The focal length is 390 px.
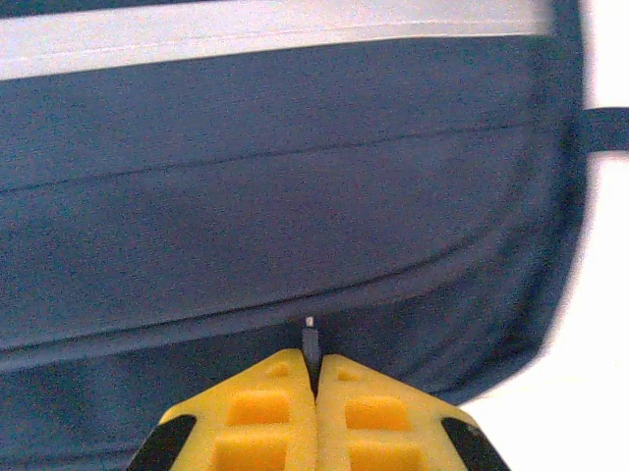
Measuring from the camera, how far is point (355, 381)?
0.252 feet

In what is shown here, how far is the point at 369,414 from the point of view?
0.073 m

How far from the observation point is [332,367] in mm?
82

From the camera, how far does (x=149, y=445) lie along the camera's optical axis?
2.22 inches

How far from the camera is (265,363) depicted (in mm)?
83

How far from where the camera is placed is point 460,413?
0.065 m

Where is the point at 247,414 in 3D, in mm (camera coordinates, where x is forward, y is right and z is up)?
(72, -12, -34)

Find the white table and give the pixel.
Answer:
[580,373]

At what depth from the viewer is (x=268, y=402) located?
0.237ft

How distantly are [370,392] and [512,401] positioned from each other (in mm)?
150

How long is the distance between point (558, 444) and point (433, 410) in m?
0.174

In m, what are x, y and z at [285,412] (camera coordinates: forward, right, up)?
(0.071, -0.005, -0.033)

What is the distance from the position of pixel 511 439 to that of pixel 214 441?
7.09 inches

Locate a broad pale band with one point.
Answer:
(274, 39)

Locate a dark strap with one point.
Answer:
(605, 127)

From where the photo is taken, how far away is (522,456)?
184 millimetres

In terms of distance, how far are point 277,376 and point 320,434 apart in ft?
0.067
